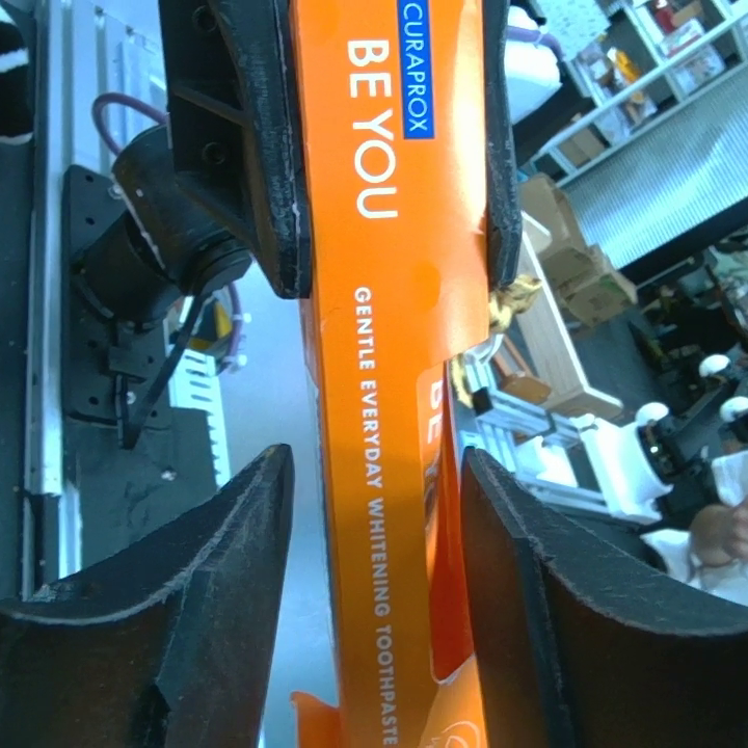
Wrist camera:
Give me the side offset to the orange toothpaste carton @ <391, 63>, measured from the fingertips. -> 2 mm right
Along the gripper's pointing direction, would the orange toothpaste carton @ <391, 63> lie beyond a 40 mm advance? Return a boolean. -> false
